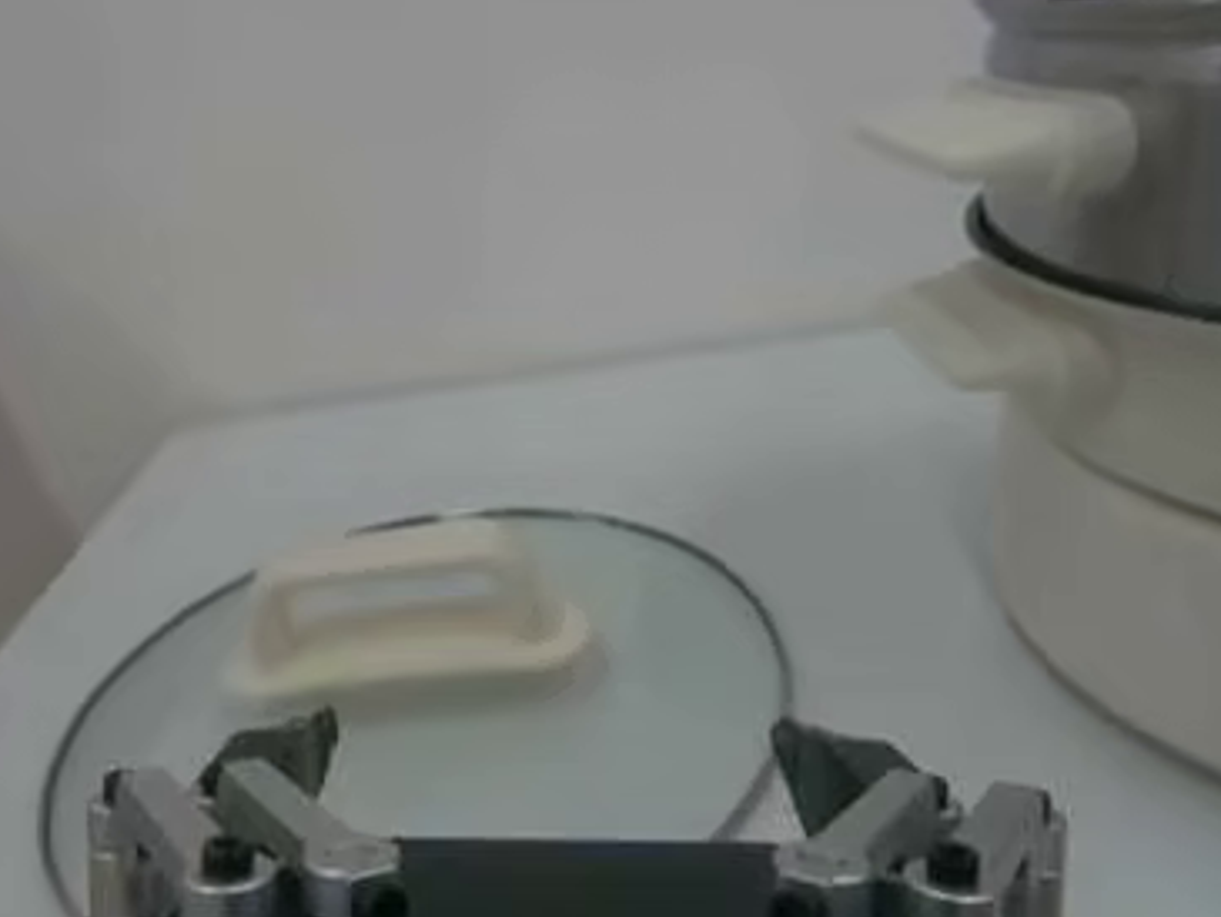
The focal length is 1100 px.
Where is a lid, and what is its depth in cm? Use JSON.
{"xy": [613, 751], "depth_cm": 38.3}
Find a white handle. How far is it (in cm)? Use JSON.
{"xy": [1005, 135], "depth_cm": 27.9}
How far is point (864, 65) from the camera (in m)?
0.626
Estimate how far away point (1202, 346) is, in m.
0.266
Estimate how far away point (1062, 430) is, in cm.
32.4
